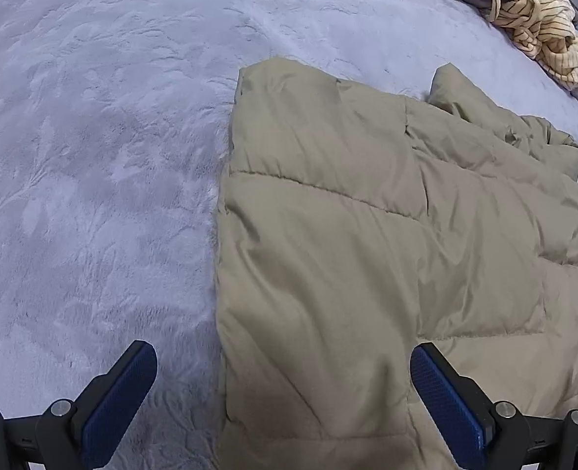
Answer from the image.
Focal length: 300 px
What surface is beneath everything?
A pale grey-blue wrinkled fabric
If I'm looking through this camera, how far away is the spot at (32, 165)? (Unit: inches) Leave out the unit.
6.5
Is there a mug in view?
No, there isn't.
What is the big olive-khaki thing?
It looks like a piece of stitched, quilted fabric, possibly a garment.
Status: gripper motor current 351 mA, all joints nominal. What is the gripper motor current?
351 mA
